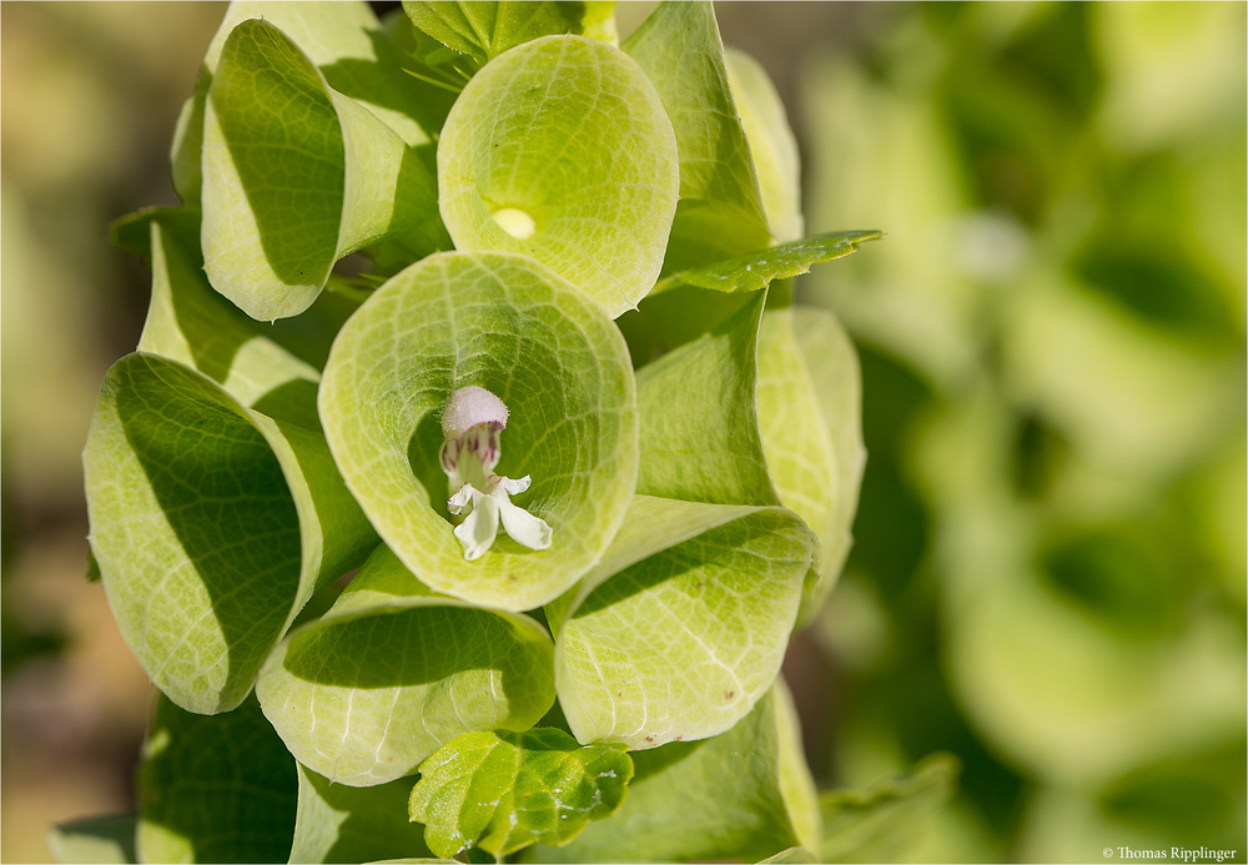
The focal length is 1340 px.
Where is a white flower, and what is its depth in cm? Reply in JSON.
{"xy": [479, 477], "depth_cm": 11.9}
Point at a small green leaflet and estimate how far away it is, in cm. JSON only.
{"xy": [770, 263], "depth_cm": 12.0}
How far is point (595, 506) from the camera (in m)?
0.11
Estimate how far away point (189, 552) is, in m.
0.12
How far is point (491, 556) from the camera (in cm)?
11.3
